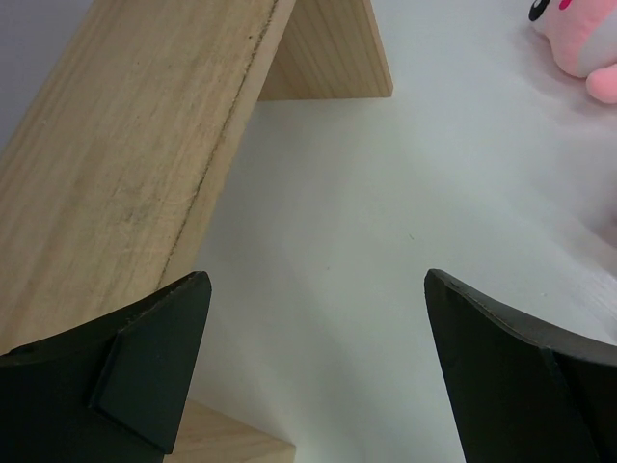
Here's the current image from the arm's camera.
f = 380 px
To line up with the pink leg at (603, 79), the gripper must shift right.
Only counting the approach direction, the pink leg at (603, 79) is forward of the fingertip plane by 217 millimeters.
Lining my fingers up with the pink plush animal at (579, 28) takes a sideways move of 223 millimeters to the right.
